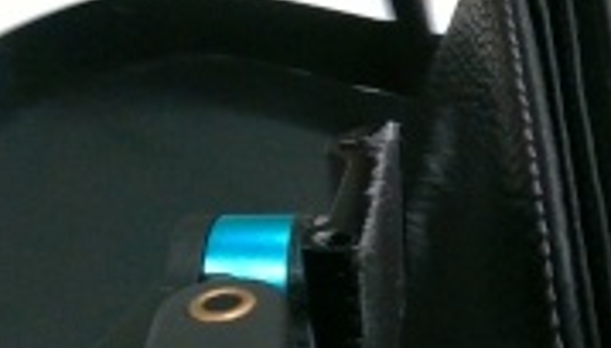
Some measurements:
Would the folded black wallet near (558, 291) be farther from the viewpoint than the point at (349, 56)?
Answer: no
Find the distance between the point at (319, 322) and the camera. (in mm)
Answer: About 83 mm from the camera.
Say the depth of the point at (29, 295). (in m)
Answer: 0.223 m or so.
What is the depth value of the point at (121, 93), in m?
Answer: 0.269 m, roughly.
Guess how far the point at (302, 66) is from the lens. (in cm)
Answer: About 24.3 cm.
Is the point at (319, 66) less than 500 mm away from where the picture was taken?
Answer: yes
